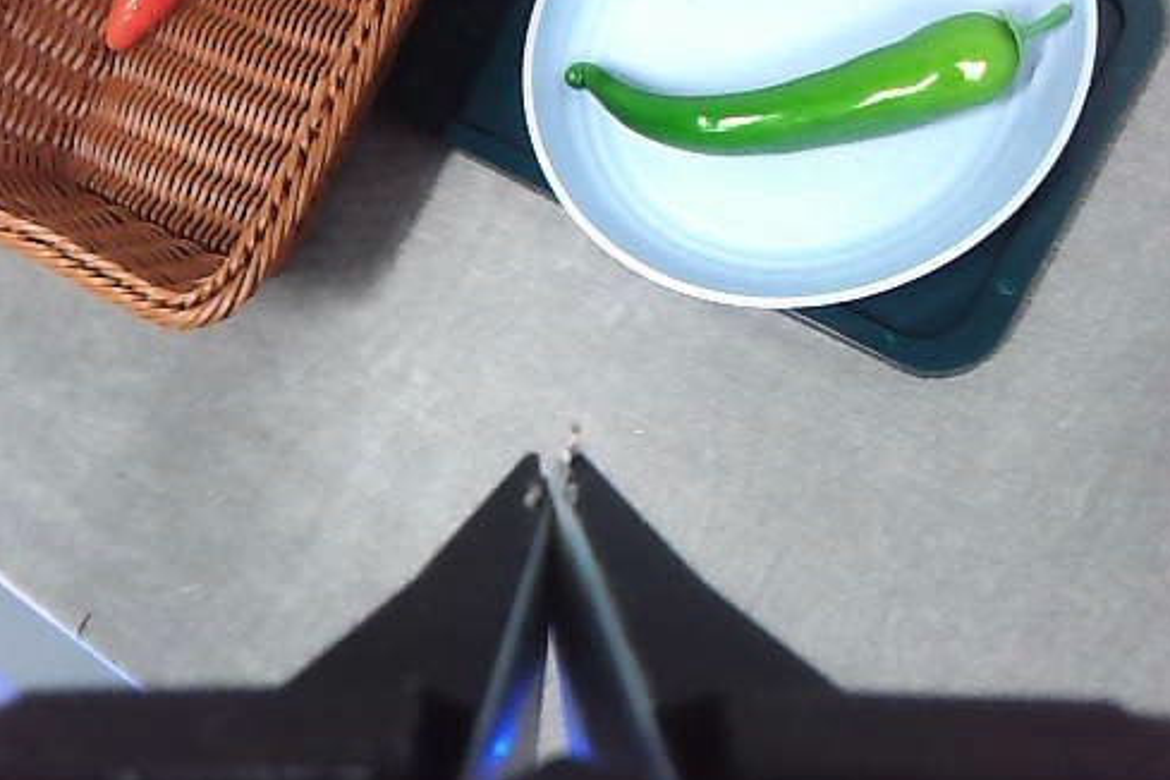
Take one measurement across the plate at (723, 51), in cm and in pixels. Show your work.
True size ≈ 19.6 cm
Opposite edges: (525, 51), (1092, 51)
Size in pixels = 1092 - 525 = 567 px
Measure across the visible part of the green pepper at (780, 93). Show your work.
True size ≈ 13.8 cm
Opposite edges: (613, 115), (1017, 64)
Size in pixels = √((1017 - 613)² + (115 - 64)²) = 407 px
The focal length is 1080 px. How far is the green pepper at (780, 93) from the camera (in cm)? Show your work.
Depth = focal length × true size / size in pixels = 1080 × 13.8 / 407 = 36.6 cm
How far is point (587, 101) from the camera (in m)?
0.419
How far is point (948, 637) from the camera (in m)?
0.345
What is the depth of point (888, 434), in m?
0.367
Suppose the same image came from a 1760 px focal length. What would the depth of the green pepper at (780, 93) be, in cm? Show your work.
Depth = focal length × true size / size in pixels = 1760 × 13.8 / 407 = 59.7 cm
